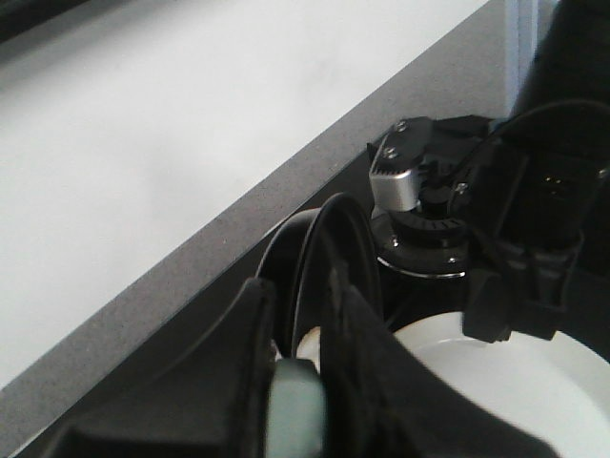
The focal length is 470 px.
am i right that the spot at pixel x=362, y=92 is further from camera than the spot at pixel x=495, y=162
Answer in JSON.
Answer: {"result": true}
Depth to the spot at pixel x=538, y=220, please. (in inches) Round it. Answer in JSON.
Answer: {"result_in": 10}
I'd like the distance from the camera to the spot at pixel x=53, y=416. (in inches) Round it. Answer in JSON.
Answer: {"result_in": 19}
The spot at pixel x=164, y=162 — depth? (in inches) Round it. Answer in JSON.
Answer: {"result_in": 22}
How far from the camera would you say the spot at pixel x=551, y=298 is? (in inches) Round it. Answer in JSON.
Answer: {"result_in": 9}
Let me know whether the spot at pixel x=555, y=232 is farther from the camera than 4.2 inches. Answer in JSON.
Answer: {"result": true}
